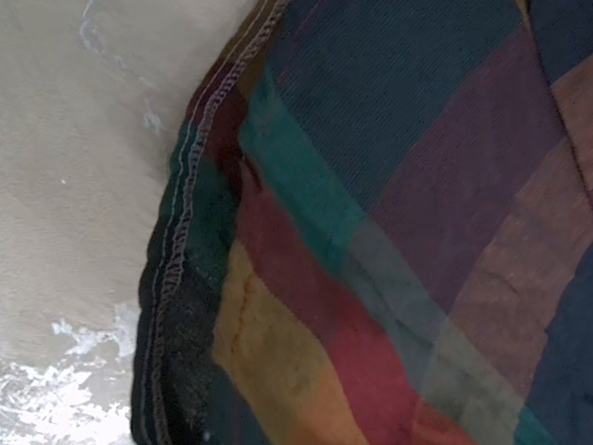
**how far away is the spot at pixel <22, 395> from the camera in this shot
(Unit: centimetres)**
17

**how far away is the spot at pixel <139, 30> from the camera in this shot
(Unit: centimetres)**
17

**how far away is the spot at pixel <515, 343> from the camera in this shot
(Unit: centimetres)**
24

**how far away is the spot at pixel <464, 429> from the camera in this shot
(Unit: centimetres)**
22

